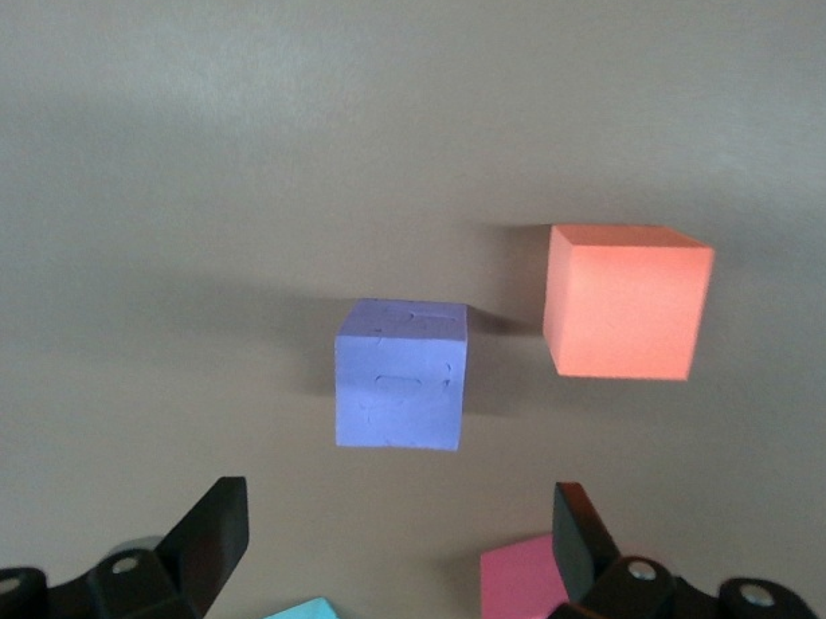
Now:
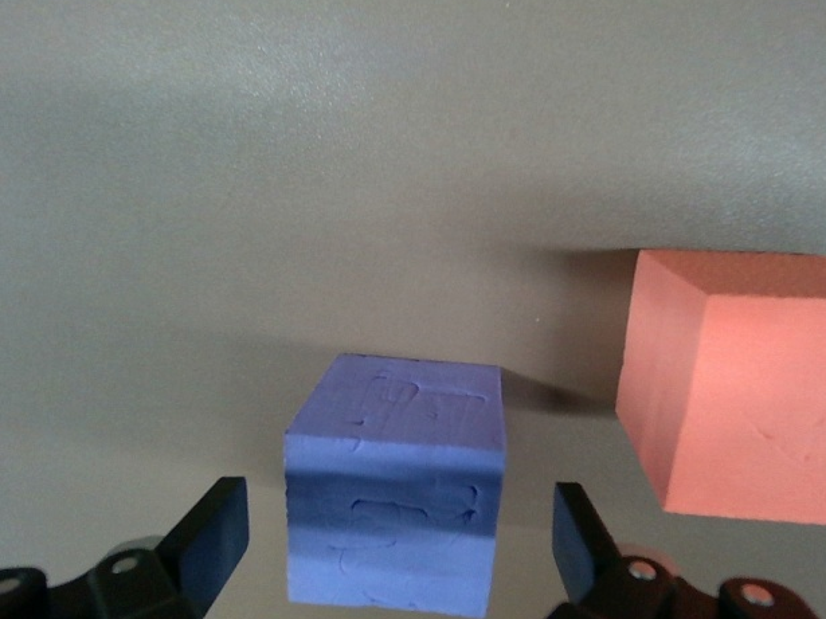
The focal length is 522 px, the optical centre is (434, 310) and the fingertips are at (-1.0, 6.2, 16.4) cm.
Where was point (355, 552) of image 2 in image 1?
[377, 409]
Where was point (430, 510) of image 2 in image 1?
[423, 380]
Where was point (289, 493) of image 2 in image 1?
[337, 373]
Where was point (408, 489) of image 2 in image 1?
[409, 368]
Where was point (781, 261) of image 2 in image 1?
[636, 230]
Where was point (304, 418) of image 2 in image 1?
[346, 328]
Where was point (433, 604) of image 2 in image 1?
[426, 442]
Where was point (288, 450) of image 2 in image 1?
[338, 345]
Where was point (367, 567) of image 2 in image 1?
[385, 419]
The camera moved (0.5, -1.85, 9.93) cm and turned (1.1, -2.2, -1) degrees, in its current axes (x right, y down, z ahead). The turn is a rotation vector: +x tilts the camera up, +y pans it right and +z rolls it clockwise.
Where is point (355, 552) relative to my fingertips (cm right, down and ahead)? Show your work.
In image 1: (377, 409)
Lens distortion: small
Corrected for the turn = (377, 409) rotated by (-1.1, 2.2, 1) degrees = (395, 418)
Disparity in y = 418 − 552 = -134 px
Pixels from centre = 418 − 310 = 108 px
Depth = (focal length × move down − pixels from centre × move ahead) / disparity = (522 × (-1.85) − 108 × 9.93) / (-134) = (-965.7 − 1072.44) / (-134) = -2038.14 / (-134) = 15.2 cm
Right of the camera = (x − centre x) × depth / focal length = (355 − 434) × 15.2 / 522 = -2.3 cm
Down from the camera = (y − centre y) × depth / focal length = (552 − 310) × 15.2 / 522 = 7.0 cm
From the fingertips = (right, down, depth) − fingertips = (-2.3, 7.0, 15.2) − (-1.0, 6.2, 16.4) = (-1.3, 0.8, -1.2) cm
Would the fingertips close on that exact spot? yes
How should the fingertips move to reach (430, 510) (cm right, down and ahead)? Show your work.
In image 1: (423, 380)
Lens distortion: small
Corrected for the turn = (423, 380) rotated by (-1.1, 2.2, 1) degrees = (442, 390)
Disparity in y = 390 − 510 = -120 px
Pixels from centre = 390 − 310 = 80 px
Depth = (focal length × move down − pixels from centre × move ahead) / disparity = (522 × (-1.85) − 80 × 9.93) / (-120) = (-965.7 − 794.4) / (-120) = -1760.1 / (-120) = 14.7 cm
Right of the camera = (x − centre x) × depth / focal length = (430 − 434) × 14.7 / 522 = -0.1 cm
Down from the camera = (y − centre y) × depth / focal length = (510 − 310) × 14.7 / 522 = 5.6 cm
From the fingertips = (right, down, depth) − fingertips = (-0.1, 5.6, 14.7) − (-1.0, 6.2, 16.4) = (0.9, -0.6, -1.7) cm
Would the fingertips close on that exact spot? yes
